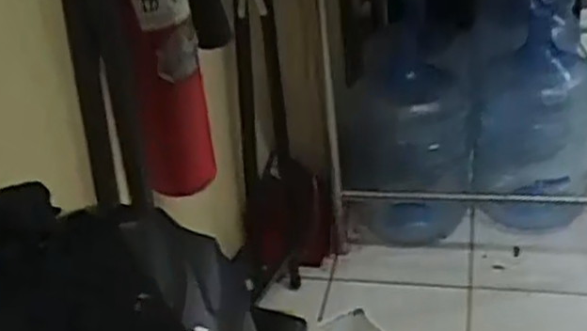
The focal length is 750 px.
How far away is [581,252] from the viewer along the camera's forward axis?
5.446 ft

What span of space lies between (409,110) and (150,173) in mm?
574

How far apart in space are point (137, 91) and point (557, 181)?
96.6cm

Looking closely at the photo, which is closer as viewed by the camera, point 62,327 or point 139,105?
point 62,327

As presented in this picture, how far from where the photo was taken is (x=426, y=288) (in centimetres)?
173.4

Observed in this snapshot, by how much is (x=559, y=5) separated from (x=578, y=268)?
29.63 inches

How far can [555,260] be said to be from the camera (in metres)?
1.67

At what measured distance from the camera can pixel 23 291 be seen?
62.5 centimetres

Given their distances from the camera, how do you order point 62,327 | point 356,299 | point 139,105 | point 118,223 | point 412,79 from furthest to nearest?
point 356,299 > point 412,79 > point 139,105 > point 118,223 > point 62,327

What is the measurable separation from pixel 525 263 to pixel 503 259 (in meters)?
0.05

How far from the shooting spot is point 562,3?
201.3 cm

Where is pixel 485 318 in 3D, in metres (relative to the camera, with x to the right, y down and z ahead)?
(0.405, 0.323, 1.608)

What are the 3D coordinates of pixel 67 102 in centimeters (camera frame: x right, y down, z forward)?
(-32.5, -9.1, 107.0)

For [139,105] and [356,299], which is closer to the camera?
[139,105]

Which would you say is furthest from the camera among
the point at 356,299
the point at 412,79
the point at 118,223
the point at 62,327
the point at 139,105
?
the point at 356,299

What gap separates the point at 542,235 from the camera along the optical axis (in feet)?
5.61

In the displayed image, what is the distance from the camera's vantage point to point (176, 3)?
1061 mm

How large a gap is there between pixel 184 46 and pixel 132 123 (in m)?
0.29

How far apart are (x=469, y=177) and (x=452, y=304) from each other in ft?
0.95

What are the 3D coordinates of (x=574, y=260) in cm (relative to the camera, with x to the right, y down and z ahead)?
(60.3, 20.4, 165.4)

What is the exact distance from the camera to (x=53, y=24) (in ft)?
3.32

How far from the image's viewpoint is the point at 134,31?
3.644 ft

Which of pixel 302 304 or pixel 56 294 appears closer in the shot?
pixel 56 294
